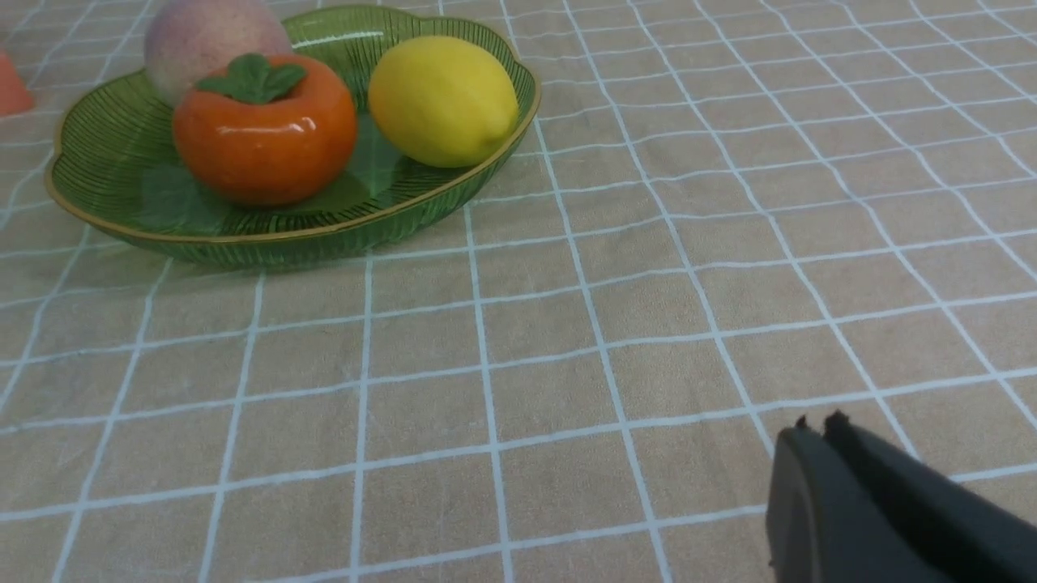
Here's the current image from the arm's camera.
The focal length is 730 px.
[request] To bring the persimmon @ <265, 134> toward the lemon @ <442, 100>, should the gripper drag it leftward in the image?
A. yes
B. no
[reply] B
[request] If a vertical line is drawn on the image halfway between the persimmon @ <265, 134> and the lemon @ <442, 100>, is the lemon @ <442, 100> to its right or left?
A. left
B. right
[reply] B
